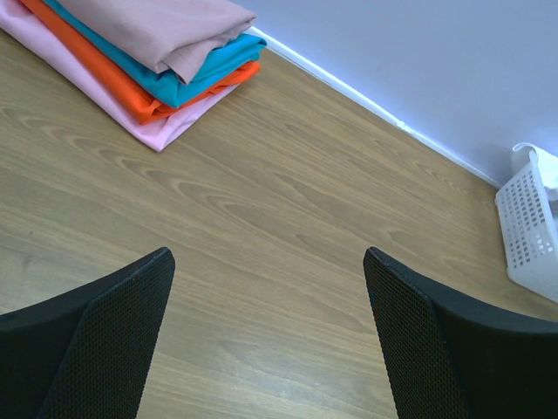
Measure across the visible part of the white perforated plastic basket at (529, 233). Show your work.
Physical span ≈ 21.9 cm
Edges: (519, 172), (539, 293)
Span in pixels = √((539 - 519)² + (293 - 172)²) = 123 px
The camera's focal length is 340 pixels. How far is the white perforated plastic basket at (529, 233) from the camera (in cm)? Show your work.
Depth = focal length · physical span / span in pixels = 340 · 21.9 / 123 = 60.5 cm
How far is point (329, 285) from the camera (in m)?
0.412
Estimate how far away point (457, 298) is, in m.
0.089
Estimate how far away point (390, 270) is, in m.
0.117
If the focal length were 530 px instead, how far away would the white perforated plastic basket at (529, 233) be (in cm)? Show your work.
Depth = focal length · physical span / span in pixels = 530 · 21.9 / 123 = 94.4 cm
